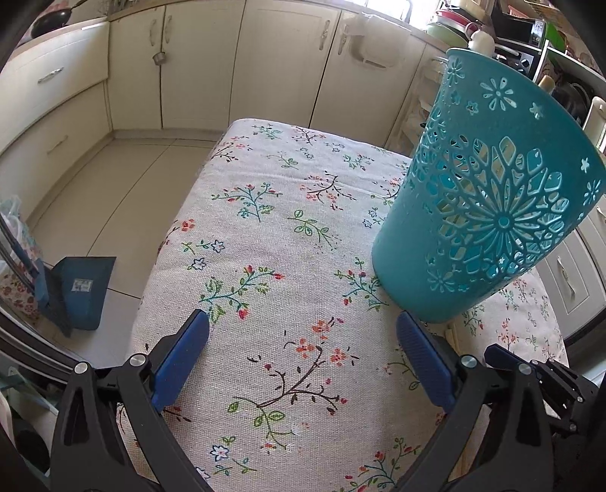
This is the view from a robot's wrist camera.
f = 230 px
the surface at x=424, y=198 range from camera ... 0.109 m
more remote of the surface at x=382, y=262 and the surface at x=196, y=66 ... The surface at x=196, y=66
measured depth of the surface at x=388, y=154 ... 0.309 m
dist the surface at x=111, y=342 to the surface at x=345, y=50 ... 1.207 m
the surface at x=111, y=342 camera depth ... 0.397 m
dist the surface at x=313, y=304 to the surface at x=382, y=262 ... 0.058 m
